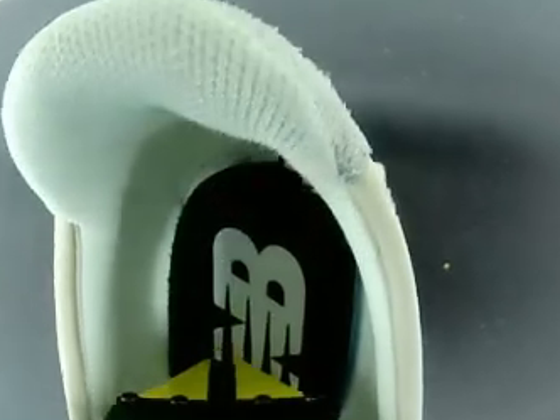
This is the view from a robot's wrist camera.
Q: Where along the depth axis is the spot at pixel [263, 356], counting from the camera in inches? Number only.
A: 4.5
Q: what is distance between the black insole located at [250, 294] and the spot at pixel [14, 376]
Give it in inches. Number only.
A: 6.7
Q: How distant is the spot at pixel [263, 356] from the spot at pixel [528, 292] in inches? Number only.
A: 4.8
Q: What's the camera's distance to the black insole located at [250, 294] in inches? Number only.
A: 4.6
Q: Check whether the distance from the camera to the spot at pixel [228, 250] is below 10 inches. Write 1 for yes and 0 for no.
A: 1
